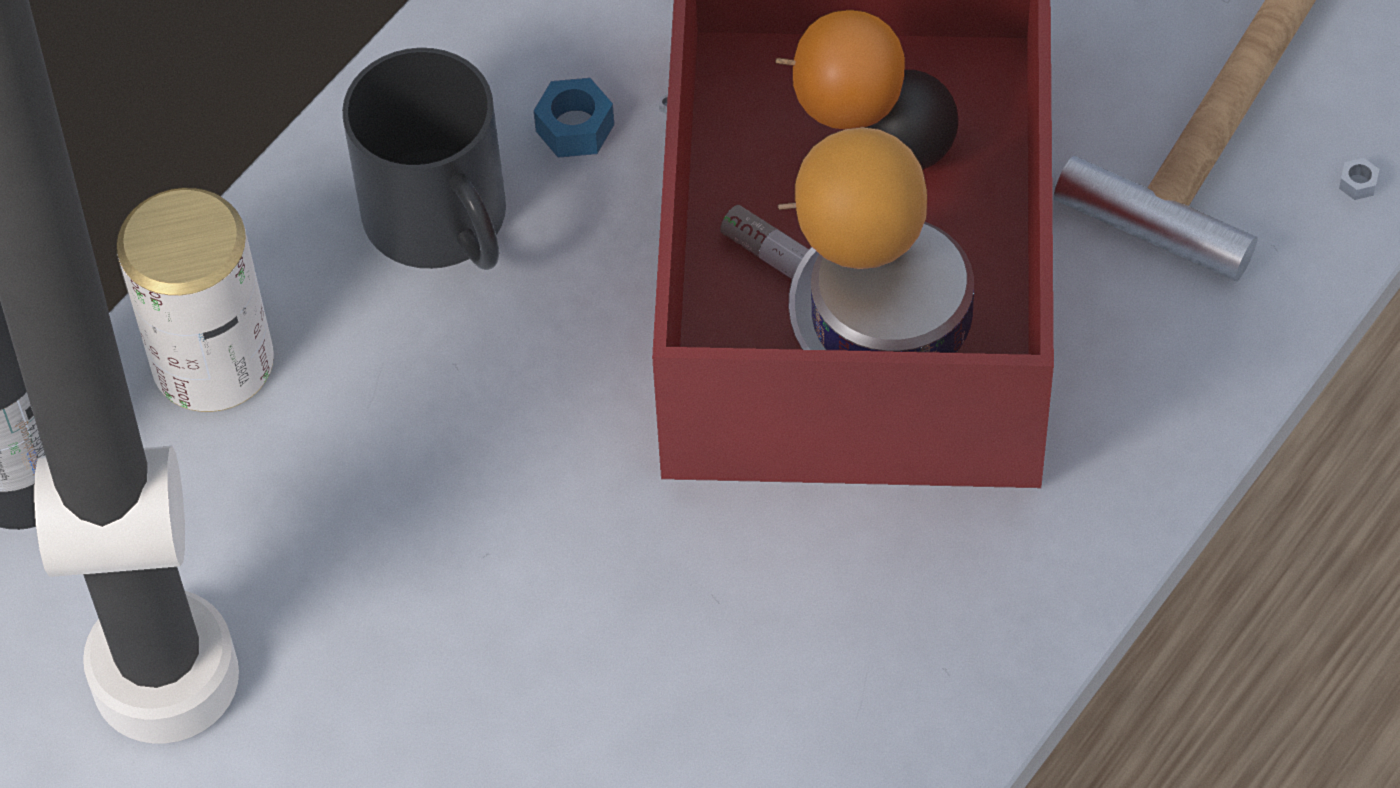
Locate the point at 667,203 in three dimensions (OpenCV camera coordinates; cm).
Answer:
(-1.7, -9.8, 187.7)

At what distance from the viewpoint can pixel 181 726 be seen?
184.0cm

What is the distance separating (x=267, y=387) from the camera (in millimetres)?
1966

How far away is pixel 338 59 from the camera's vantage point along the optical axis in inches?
107.96

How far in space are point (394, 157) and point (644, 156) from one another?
0.14m

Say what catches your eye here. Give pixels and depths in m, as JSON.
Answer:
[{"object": "mug", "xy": [420, 129], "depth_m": 2.025}, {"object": "nut", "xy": [1361, 170], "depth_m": 2.016}]

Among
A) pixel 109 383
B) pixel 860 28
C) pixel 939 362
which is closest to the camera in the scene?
pixel 109 383

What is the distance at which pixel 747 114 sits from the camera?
6.724 ft

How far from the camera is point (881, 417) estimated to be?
1.87 m

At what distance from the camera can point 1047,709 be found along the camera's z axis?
1.85 metres

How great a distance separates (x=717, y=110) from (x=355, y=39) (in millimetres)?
755

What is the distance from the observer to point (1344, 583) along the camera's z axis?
272.2cm

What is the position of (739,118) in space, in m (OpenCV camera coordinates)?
(0.022, -0.154, 2.048)

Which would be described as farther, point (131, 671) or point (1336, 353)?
point (1336, 353)

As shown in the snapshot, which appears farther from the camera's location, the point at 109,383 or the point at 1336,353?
the point at 1336,353

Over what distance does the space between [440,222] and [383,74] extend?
0.09 m

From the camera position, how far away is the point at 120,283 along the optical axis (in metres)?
2.64

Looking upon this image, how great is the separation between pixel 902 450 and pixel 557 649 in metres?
0.21
